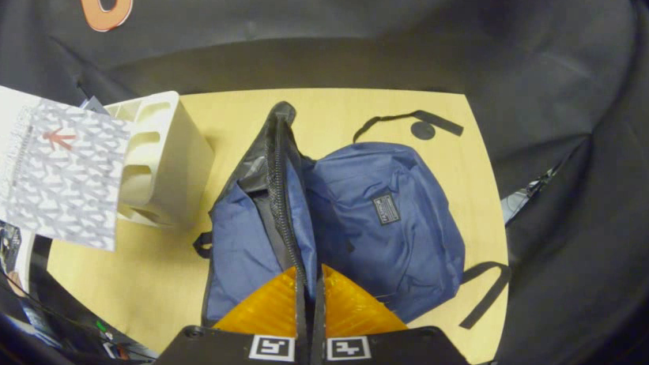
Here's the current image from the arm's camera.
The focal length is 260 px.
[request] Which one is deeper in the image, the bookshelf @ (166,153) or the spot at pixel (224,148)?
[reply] The spot at pixel (224,148).
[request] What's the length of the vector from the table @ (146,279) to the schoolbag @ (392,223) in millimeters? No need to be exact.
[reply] 472 mm.
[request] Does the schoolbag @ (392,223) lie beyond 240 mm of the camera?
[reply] Yep.
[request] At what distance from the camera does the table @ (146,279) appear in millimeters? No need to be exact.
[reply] 374 mm.
